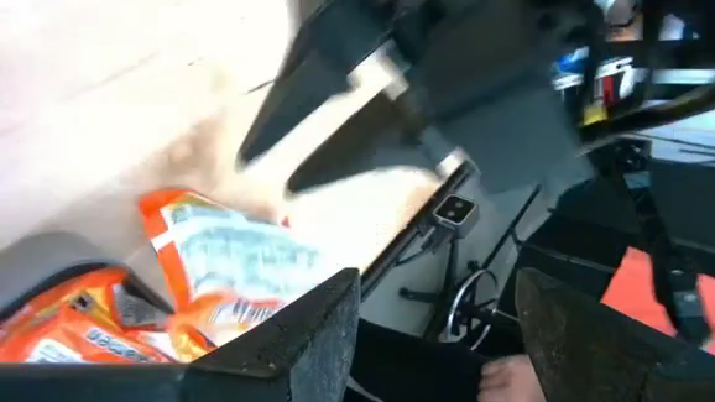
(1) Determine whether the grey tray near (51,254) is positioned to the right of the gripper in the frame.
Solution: No
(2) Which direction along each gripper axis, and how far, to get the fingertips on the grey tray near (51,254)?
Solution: Left by 21.8 cm, down by 4.8 cm, forward by 11.6 cm
